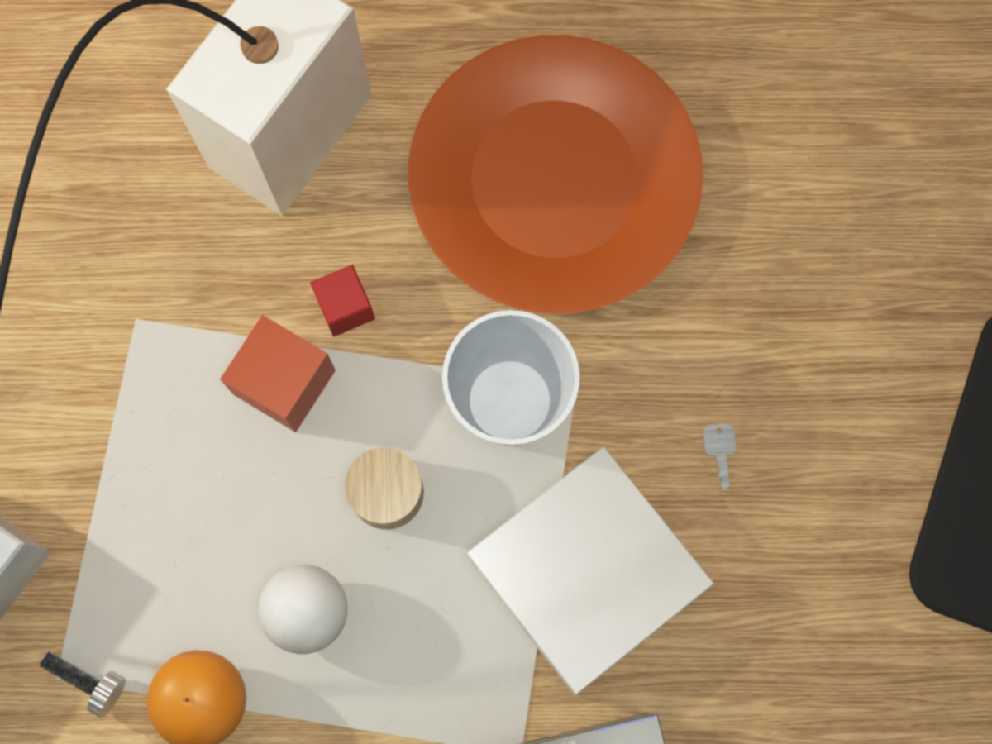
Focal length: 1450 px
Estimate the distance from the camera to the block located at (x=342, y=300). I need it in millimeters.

970mm

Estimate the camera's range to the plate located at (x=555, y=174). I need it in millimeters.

1022mm

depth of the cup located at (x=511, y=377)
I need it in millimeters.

988mm

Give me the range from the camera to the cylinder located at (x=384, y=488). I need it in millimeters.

939mm

